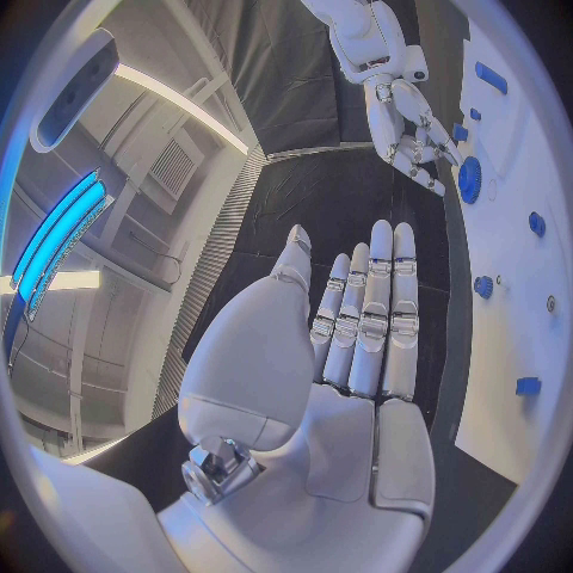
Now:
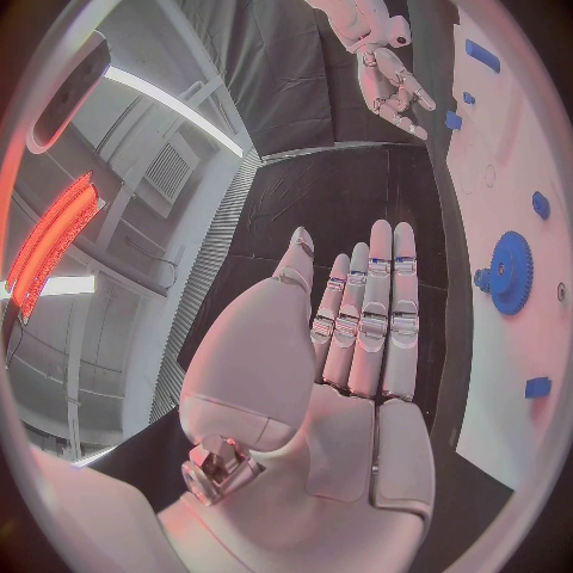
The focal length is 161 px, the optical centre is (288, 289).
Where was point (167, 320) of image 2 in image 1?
[171, 315]
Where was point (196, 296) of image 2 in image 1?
[201, 293]
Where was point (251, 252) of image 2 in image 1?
[256, 250]
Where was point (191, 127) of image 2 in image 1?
[196, 123]
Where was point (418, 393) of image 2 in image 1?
[418, 392]
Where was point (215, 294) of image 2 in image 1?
[220, 291]
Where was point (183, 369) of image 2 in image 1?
[187, 364]
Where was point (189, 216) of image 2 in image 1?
[193, 213]
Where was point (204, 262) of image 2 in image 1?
[208, 258]
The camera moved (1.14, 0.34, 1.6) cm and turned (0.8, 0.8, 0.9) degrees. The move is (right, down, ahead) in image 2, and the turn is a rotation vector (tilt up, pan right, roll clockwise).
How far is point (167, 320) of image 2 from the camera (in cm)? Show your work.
Same point in image 1: (171, 315)
Lens distortion: too large to triangulate
Estimated depth: about 135.8 cm
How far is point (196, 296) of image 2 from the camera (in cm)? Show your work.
Same point in image 1: (201, 293)
Lens distortion: too large to triangulate
Estimated depth: about 122.9 cm
